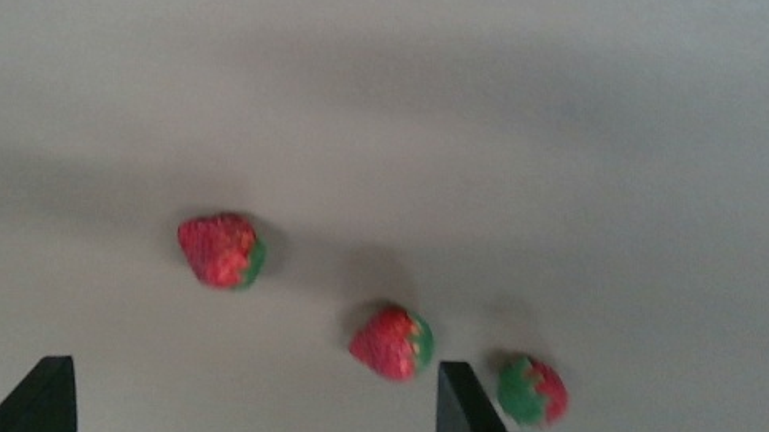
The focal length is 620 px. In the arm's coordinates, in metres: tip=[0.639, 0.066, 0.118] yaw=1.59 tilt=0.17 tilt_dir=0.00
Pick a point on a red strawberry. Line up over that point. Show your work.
Red strawberry: at (223, 248)
Where the gripper would land: (276, 209)
Offset right in the picture ≈ -0.021 m
Offset up in the picture ≈ -0.009 m
Picture right, in the arm's axes = (cos(yaw), sin(yaw)) = (cos(1.59), sin(1.59)) = (-0.019, 1.000)
Picture up, in the arm's axes = (-sin(yaw), cos(yaw)) = (-1.000, -0.019)
Move = offset right · picture right + offset up · picture up = -0.021 · (-0.019, 1.000) + (-0.009) · (-1.000, -0.019) = (0.009, -0.021) m
New position = tip + move = (0.639, 0.066) + (0.009, -0.021) = (0.648, 0.045) m
Distance to move = √(0.009² + (-0.021)²) = 0.023 m
Lined up already (within 0.02 m)? 0.023 ≥ 0.02, so no
